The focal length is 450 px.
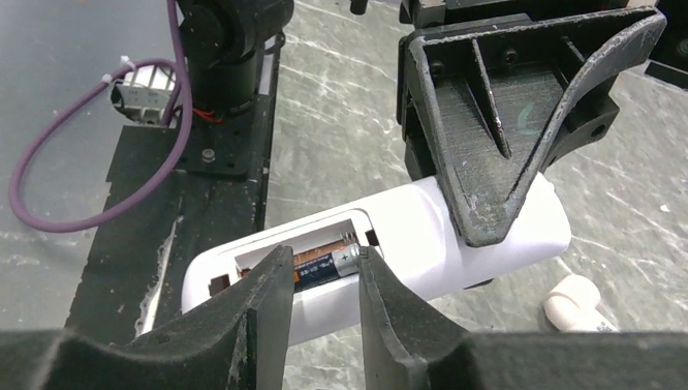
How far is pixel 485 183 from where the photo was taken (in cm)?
15.2

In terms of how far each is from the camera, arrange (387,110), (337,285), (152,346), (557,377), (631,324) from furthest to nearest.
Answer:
(387,110), (631,324), (337,285), (152,346), (557,377)

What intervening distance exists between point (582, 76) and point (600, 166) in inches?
16.11

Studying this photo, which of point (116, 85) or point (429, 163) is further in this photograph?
point (116, 85)

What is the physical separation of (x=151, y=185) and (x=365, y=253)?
0.733 ft

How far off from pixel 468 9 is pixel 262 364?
15.4cm

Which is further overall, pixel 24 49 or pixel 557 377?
pixel 24 49

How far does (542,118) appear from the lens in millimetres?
167

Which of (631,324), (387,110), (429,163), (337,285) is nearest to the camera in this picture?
(337,285)

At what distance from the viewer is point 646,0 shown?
0.20 m

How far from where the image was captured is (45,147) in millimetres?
375

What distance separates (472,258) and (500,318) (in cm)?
24.8

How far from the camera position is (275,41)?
0.52 meters

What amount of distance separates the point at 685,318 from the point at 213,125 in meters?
0.47

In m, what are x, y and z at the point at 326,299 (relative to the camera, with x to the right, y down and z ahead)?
(-0.006, 0.035, 0.148)

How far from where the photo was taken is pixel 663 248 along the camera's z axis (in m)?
0.46

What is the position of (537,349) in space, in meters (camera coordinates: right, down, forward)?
(0.014, 0.011, 0.032)

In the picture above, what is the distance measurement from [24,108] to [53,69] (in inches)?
2.18

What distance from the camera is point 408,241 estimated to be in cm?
15.3

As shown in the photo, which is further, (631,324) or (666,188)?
(666,188)

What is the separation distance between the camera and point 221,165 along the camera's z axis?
39.4 cm

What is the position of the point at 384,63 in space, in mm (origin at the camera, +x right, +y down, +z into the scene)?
(50, -160, 549)

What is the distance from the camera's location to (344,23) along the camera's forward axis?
1.918 ft
